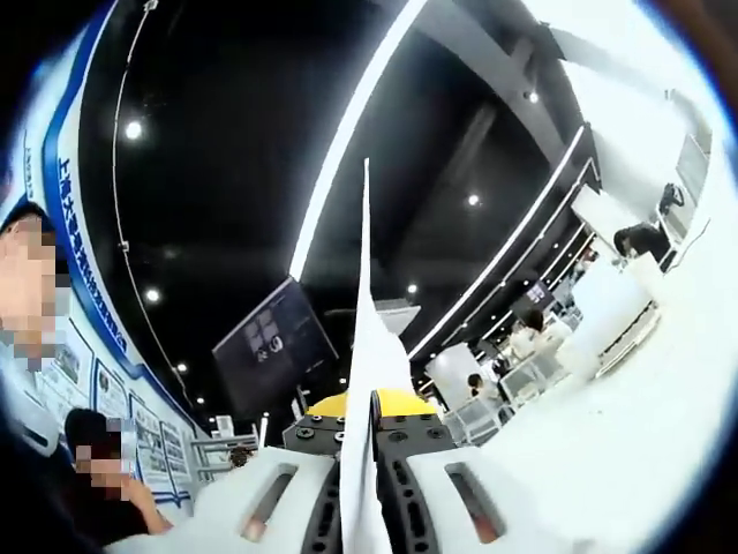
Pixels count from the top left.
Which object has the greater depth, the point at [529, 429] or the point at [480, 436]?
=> the point at [480, 436]
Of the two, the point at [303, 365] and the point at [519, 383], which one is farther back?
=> the point at [519, 383]
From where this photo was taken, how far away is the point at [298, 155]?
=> 1.85 meters
